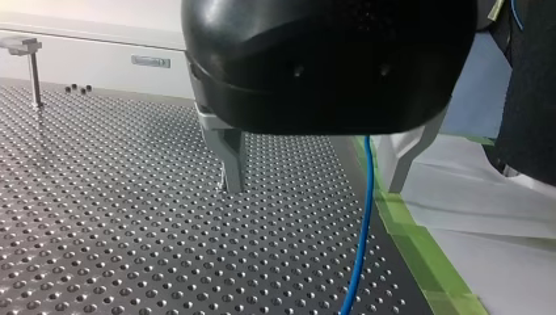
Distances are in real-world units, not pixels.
1. Tell me the distance between point (x=164, y=293) and point (x=335, y=225). Roughly is fine.
21 centimeters
2. I wonder if point (x=335, y=225) is further away from the camera than point (x=413, y=166). Return a boolean.
false
3. Work out how far point (x=413, y=166) is from point (x=127, y=13). Roughly is fine.
121 centimeters
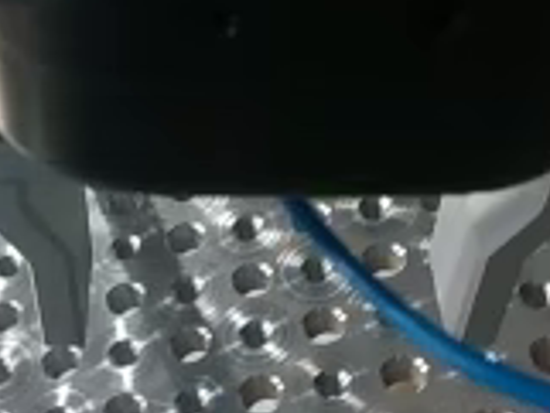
4. Tell me the distance between point (x=544, y=254) and point (x=237, y=332). Roughly is fine.
6 centimeters
5. Work out how far point (x=107, y=404) is from point (x=148, y=199). Roughly is fine.
5 centimeters
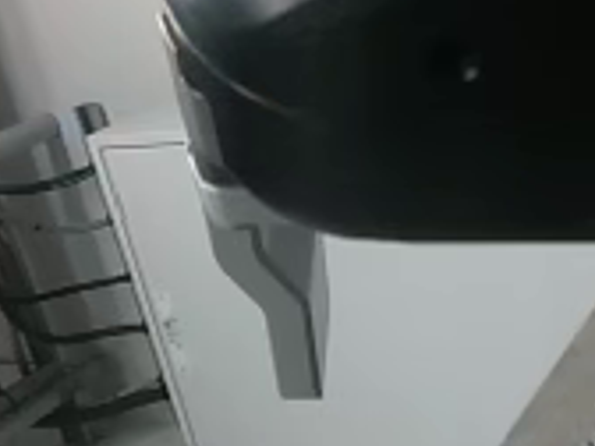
6. Tell me the distance between point (x=175, y=348) and point (x=175, y=306). Roughly is fine.
9 centimeters
7. Work out how far point (x=157, y=422) is from point (x=12, y=19). Roughly is fine.
90 centimeters
